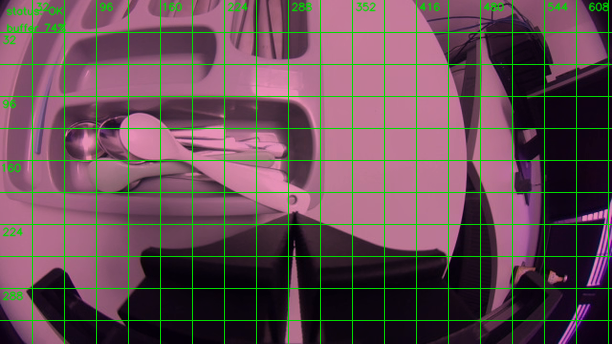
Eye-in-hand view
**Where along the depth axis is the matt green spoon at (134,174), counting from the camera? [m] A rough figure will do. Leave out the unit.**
0.11

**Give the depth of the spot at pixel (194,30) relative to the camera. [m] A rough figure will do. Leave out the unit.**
0.11

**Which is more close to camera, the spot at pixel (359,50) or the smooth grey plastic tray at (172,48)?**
smooth grey plastic tray at (172,48)

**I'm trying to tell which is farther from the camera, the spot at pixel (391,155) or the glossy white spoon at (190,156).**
spot at pixel (391,155)

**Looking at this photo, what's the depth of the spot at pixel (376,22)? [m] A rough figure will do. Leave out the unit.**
0.23

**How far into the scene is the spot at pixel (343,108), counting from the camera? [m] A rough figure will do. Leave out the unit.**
0.19

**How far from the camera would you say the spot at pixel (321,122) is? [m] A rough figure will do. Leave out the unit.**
0.14

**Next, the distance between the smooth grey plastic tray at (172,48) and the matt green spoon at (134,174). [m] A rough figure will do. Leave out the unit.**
0.09

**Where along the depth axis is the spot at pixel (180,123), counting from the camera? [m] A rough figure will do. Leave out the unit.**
0.13

